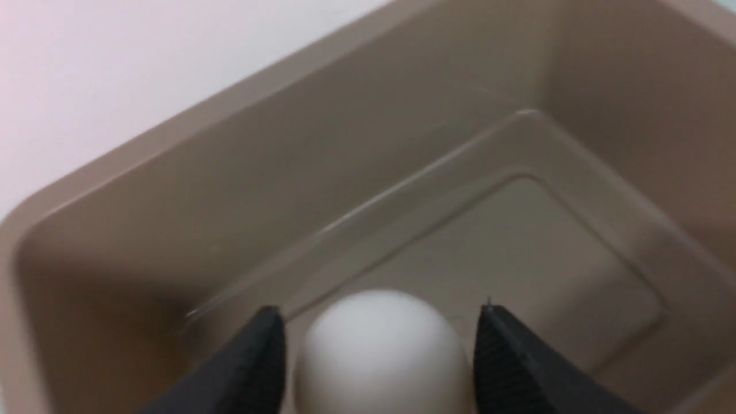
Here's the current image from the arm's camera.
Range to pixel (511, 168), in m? 0.284 m.
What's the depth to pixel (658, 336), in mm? 233 mm.
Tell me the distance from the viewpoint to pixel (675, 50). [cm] 21.2 cm.
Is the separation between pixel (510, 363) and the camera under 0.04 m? Nope.
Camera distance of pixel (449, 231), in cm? 27.1 cm.
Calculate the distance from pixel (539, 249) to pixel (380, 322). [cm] 17.6 cm.
